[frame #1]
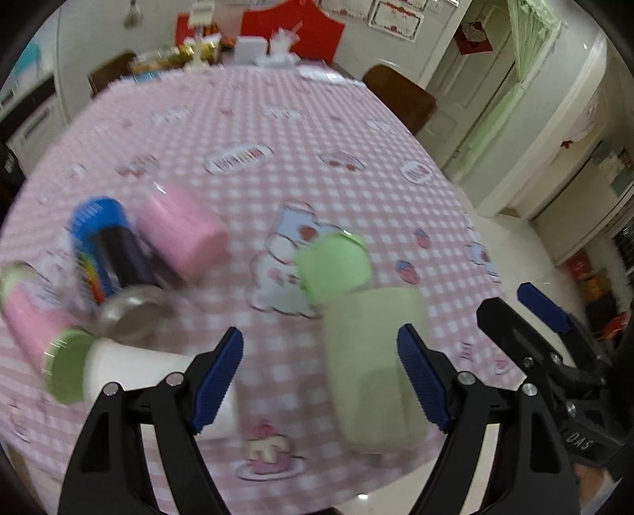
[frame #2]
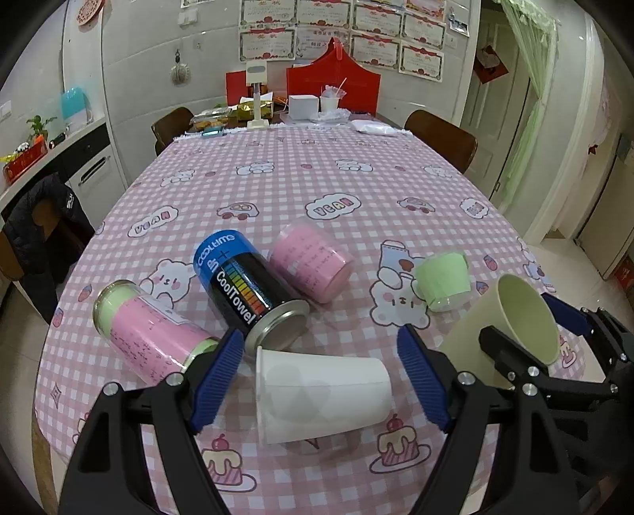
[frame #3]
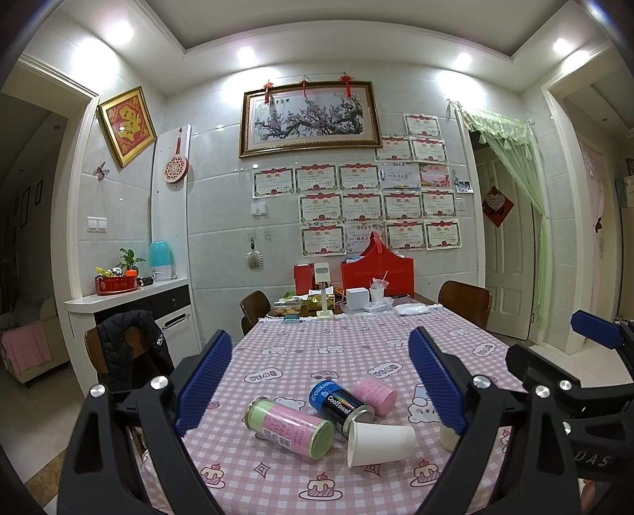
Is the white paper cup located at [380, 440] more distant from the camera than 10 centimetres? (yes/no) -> yes
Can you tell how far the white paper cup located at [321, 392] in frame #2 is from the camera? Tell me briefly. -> It's about 13.1 centimetres away.
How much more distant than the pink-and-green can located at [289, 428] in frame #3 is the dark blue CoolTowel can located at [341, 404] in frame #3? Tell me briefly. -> About 5.1 centimetres further away.
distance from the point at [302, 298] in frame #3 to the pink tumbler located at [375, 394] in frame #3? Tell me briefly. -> That's roughly 92.7 centimetres.
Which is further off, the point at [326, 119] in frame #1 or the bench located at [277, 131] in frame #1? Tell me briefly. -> That would be the point at [326, 119] in frame #1.
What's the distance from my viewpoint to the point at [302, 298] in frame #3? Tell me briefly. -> About 128.5 centimetres.
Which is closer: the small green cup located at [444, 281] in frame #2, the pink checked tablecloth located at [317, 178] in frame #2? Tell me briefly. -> The small green cup.
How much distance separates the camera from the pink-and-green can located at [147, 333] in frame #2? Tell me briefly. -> 14.0 centimetres from the camera.
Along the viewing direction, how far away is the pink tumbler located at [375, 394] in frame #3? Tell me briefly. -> About 37.9 centimetres from the camera.
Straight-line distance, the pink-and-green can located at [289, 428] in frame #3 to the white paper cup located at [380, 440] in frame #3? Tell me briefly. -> My estimate is 12.8 centimetres.
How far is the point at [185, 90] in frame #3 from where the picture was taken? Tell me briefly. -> The camera is 151.5 centimetres from the point at [185, 90] in frame #3.
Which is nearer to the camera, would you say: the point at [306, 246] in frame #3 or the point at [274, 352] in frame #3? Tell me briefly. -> Should be the point at [274, 352] in frame #3.
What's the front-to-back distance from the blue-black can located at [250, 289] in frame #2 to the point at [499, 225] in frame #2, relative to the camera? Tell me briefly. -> 20.8 centimetres.
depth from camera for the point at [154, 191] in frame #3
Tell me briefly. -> That's 154.0 centimetres.
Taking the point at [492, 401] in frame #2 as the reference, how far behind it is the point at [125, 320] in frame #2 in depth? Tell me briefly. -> Around 8.5 centimetres deeper.
